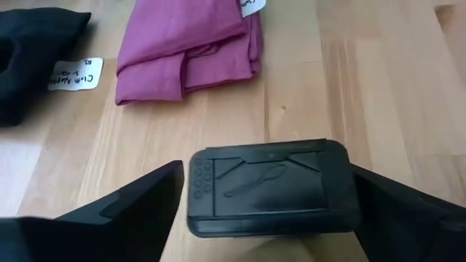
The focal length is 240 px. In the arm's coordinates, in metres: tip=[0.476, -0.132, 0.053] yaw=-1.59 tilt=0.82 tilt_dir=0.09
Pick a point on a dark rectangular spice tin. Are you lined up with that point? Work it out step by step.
Dark rectangular spice tin: at (271, 187)
Spot straight below the gripper: (256, 174)
Error right in the picture ≈ 0.005 m
Error up in the picture ≈ -0.013 m
Picture right, in the arm's axes = (cos(yaw), sin(yaw)) = (cos(-1.59), sin(-1.59)) = (-0.019, -1.000)
Picture up, in the arm's axes = (-sin(yaw), cos(yaw)) = (1.000, -0.019)
Move = error right × picture right + error up × picture up = 0.005 × (-0.019, -1.000) + (-0.013) × (1.000, -0.019) = (-0.013, -0.005) m
Goal = tip + move = (0.476, -0.132) + (-0.013, -0.005) = (0.463, -0.137) m
Length of the move = √((-0.013)² + (-0.005)²) = 0.014 m
Lined up (within 0.02 m)? 0.014 < 0.02, so yes
